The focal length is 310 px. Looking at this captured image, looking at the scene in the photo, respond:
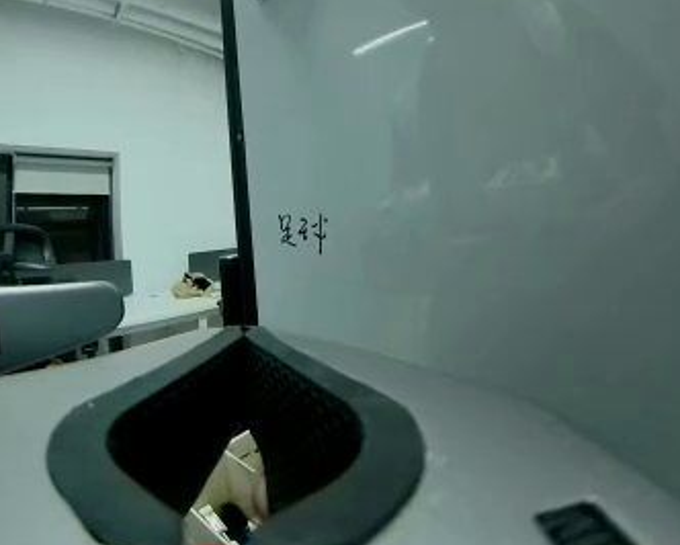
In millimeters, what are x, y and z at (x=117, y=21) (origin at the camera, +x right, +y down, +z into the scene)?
(-1503, -1729, 1304)

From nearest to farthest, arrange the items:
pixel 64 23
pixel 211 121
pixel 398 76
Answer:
pixel 398 76 → pixel 64 23 → pixel 211 121

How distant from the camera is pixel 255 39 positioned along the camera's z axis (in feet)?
0.726

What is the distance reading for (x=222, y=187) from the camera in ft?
8.035

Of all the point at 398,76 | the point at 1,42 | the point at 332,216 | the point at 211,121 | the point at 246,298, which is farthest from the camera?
the point at 211,121

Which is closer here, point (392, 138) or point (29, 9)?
point (392, 138)

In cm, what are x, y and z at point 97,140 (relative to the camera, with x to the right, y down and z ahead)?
(-167.2, -85.5, 156.6)

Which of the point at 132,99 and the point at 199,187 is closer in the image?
the point at 132,99

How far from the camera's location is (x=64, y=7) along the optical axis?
983 millimetres

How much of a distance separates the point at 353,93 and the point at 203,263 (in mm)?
2242

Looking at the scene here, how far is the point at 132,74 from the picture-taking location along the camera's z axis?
1.646m

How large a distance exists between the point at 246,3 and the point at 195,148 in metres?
2.390

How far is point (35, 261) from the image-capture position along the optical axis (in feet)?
2.700

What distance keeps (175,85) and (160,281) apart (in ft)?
5.404

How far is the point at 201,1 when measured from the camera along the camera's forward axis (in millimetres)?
1873

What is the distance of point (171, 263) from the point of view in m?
2.132

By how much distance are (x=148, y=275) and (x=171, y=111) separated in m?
1.346

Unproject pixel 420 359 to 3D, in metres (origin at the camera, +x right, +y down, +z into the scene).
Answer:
(0.052, 0.056, 0.211)

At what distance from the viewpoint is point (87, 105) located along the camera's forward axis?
56.81 inches

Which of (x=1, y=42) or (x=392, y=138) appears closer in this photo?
(x=392, y=138)

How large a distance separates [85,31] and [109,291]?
104.93 inches

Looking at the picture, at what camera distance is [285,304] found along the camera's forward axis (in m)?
0.264

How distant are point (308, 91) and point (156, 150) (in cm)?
233.0
